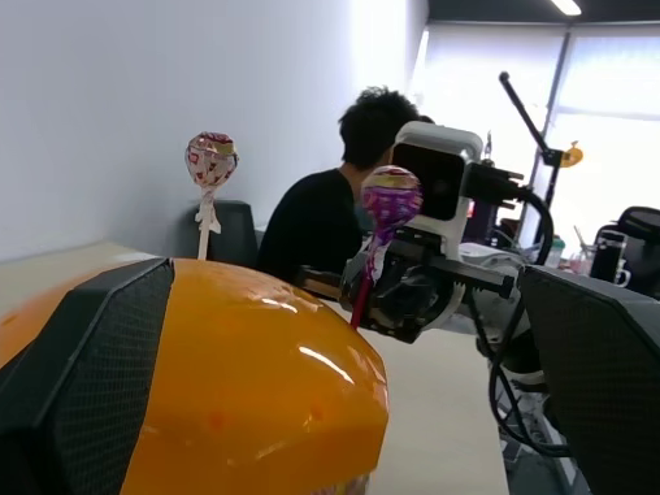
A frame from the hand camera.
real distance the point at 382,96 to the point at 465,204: 0.946 meters
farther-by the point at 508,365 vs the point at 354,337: 0.165 meters
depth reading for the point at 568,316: 0.086 meters
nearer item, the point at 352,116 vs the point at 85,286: The point at 85,286
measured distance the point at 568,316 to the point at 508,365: 0.329 meters
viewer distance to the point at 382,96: 1.175 meters
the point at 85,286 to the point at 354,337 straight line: 0.162 meters
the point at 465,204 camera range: 0.286 meters
